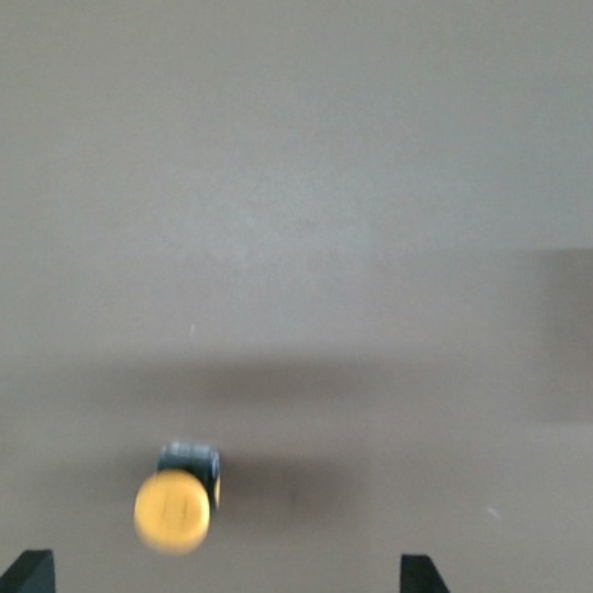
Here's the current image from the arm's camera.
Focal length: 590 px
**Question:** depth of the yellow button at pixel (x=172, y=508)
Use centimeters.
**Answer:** Around 30.3 centimeters.

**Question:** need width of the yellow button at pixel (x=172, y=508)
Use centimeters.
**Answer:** Around 3.9 centimeters.

